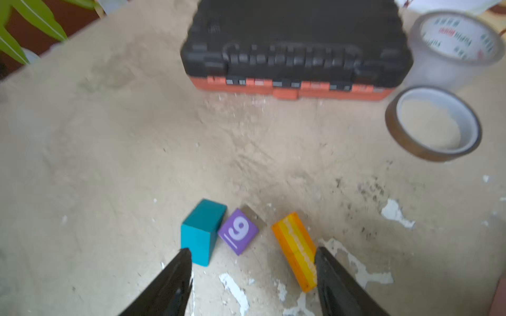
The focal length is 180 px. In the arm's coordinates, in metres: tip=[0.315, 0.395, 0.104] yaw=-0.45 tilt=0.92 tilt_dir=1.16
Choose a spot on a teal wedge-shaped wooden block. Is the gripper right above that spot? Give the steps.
Teal wedge-shaped wooden block: pixel (201, 225)
Going straight down, the gripper lands at: (255, 254)
Gap right in the image ~ -0.050 m
Gap up in the image ~ 0.023 m
Image right, in the arm's axes = (cos(yaw), sin(yaw)) = (cos(-0.45), sin(-0.45)) = (0.900, -0.435)
Image up, in the arm's axes = (-sin(yaw), cos(yaw)) = (0.435, 0.900)
Move = gap right * image right + gap up * image up = -0.050 * (0.900, -0.435) + 0.023 * (0.435, 0.900) = (-0.035, 0.042) m
Goal = tip + move = (0.315, 0.395) + (-0.035, 0.042) = (0.280, 0.437) m
Distance to move = sqrt((-0.035)**2 + 0.042**2) = 0.055 m
Lined up (within 0.02 m)? 0.055 >= 0.02, so no
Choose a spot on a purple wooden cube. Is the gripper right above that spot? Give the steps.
Purple wooden cube: pixel (238, 232)
Going straight down, the gripper lands at: (255, 254)
Gap right in the image ~ -0.016 m
Gap up in the image ~ 0.018 m
Image right, in the arm's axes = (cos(yaw), sin(yaw)) = (cos(-0.45), sin(-0.45)) = (0.900, -0.435)
Image up, in the arm's axes = (-sin(yaw), cos(yaw)) = (0.435, 0.900)
Move = gap right * image right + gap up * image up = -0.016 * (0.900, -0.435) + 0.018 * (0.435, 0.900) = (-0.007, 0.023) m
Goal = tip + move = (0.315, 0.395) + (-0.007, 0.023) = (0.308, 0.418) m
Distance to move = sqrt((-0.007)**2 + 0.023**2) = 0.024 m
Lined up (within 0.02 m)? 0.024 >= 0.02, so no
